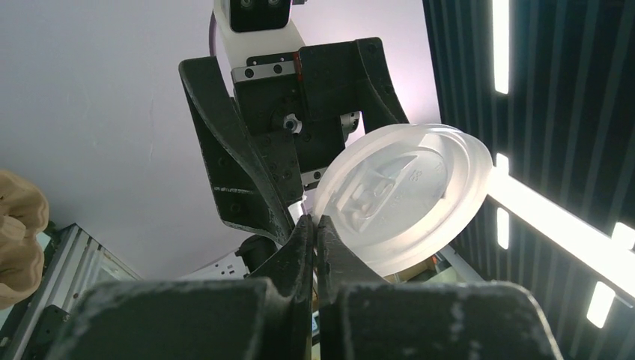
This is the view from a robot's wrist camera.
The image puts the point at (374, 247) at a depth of 17.5 cm.
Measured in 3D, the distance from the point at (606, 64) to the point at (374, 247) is 182.8 cm.
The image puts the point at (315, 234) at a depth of 11.9 cm.
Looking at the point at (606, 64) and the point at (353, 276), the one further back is the point at (606, 64).
